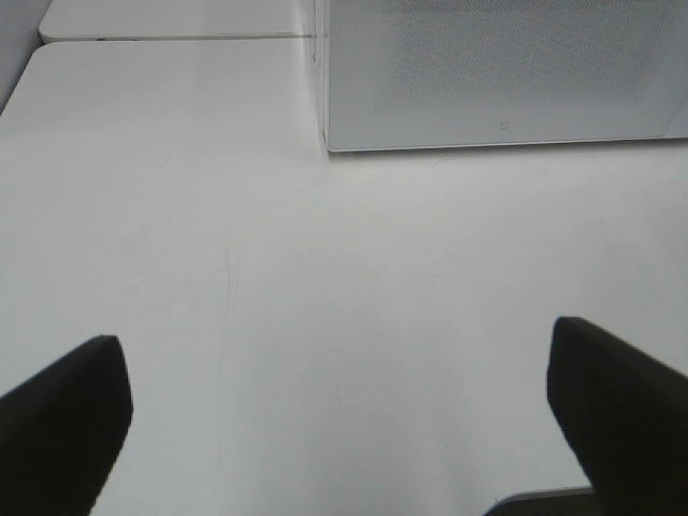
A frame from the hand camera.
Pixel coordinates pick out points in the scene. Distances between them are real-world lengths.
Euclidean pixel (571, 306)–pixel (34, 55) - 669 millimeters
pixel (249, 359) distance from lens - 392 millimeters
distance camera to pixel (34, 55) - 660 millimeters
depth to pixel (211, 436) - 355 millimeters
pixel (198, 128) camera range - 572 millimeters
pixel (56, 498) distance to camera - 92 millimeters
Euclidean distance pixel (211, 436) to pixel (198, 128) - 337 millimeters
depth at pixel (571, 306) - 431 millimeters
